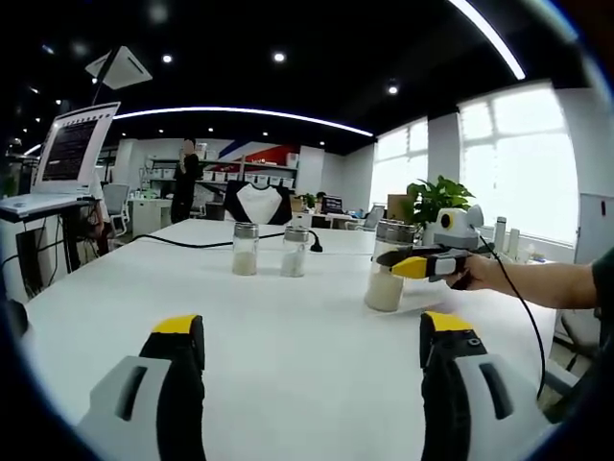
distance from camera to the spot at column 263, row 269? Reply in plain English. The range from the camera to the spot at column 263, row 269 is 37.7 centimeters.
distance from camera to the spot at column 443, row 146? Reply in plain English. The range from the camera to the spot at column 443, row 146 is 235.4 centimeters.
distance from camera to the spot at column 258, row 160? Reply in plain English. The range from the camera to the spot at column 258, row 160 is 509.0 centimeters.
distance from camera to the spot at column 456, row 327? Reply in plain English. The range from the camera to the spot at column 456, row 327 is 7.6 centimeters.
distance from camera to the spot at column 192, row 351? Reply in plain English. The range from the camera to the spot at column 192, row 351 is 6.6 centimeters.
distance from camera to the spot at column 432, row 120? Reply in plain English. The range from the camera to the spot at column 432, row 120 is 250.8 centimeters.
